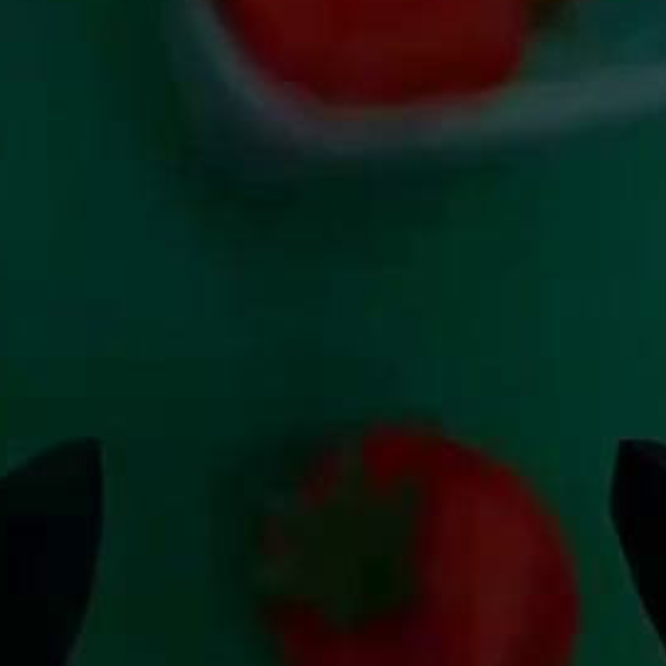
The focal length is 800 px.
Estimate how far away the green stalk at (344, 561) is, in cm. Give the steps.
Physical span ~ 2.6 cm
Endpoints: (323, 612), (375, 490)
Apparent span = sqrt((375 - 323)**2 + (612 - 490)**2) = 133 px
Depth = focal length * physical span / apparent span = 800 * 2.6 / 133 = 15.6 cm
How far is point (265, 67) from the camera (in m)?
0.136
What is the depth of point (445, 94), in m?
0.147
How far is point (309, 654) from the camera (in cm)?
15.4
